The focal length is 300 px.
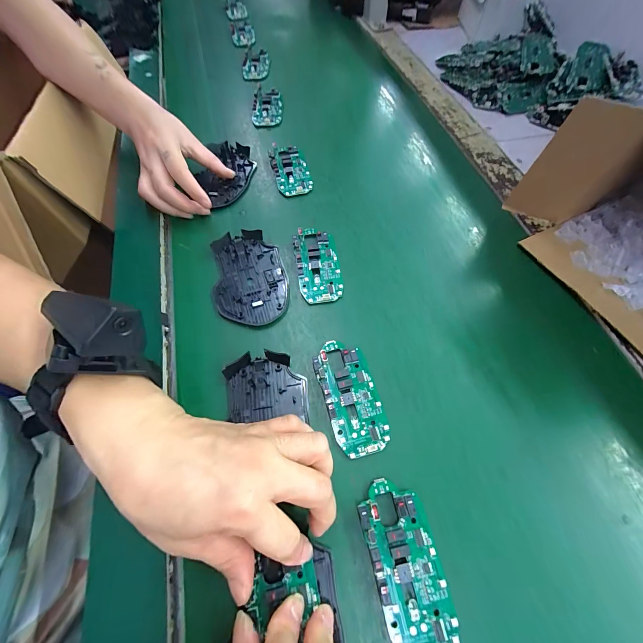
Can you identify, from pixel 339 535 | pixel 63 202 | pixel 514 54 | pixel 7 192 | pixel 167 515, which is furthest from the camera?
pixel 514 54

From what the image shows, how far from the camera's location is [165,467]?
0.521 ft

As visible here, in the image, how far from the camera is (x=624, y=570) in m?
0.20

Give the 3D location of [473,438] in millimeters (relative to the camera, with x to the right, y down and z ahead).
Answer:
(123, 95, 241)

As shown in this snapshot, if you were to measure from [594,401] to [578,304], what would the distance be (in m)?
0.09

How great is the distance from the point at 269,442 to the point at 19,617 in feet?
0.83

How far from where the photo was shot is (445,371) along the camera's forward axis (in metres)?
0.27

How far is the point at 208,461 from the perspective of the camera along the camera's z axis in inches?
6.44

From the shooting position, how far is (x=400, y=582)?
196mm

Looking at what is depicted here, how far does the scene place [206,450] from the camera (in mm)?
168

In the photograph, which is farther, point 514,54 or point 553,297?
point 514,54

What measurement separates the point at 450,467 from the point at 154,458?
0.679ft

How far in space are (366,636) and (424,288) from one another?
278 millimetres

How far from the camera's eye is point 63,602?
0.24 metres

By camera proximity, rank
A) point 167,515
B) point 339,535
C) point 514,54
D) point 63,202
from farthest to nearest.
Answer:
point 514,54 → point 63,202 → point 339,535 → point 167,515

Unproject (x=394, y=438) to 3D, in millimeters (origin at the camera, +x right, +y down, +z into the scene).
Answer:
(59, 95, 241)

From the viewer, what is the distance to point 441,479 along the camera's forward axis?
0.746 feet

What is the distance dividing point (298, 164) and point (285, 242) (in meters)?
0.13

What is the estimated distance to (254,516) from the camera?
0.509 ft

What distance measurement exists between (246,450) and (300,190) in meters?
0.31

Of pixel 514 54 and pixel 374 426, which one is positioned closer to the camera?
pixel 374 426

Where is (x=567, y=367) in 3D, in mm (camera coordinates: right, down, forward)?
(219, 41, 265)

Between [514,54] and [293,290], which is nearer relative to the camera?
[293,290]
